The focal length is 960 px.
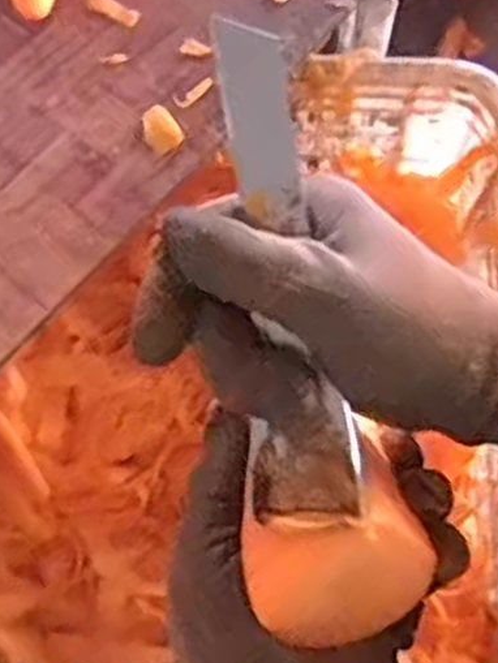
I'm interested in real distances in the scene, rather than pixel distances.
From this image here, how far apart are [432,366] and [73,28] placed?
0.275 meters

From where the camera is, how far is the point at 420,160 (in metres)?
0.626

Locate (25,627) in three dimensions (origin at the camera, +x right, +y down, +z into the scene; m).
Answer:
(-0.131, 0.172, 0.575)

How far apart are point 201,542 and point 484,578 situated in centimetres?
26.6

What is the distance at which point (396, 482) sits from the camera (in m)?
0.352

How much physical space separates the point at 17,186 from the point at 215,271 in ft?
0.603

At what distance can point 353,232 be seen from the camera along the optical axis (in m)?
0.309

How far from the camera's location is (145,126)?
0.452 metres

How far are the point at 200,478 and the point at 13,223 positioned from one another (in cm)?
16.0

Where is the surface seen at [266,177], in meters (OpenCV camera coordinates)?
(0.006, -0.051, 0.312)

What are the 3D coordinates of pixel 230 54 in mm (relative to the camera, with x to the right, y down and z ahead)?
(-6, -90, 304)

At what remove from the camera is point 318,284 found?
295 mm

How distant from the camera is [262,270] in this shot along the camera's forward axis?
0.295 m

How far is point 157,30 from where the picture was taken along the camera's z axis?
1.544 ft

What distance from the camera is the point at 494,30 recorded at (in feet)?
2.891

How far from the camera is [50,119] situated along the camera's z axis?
45.9cm
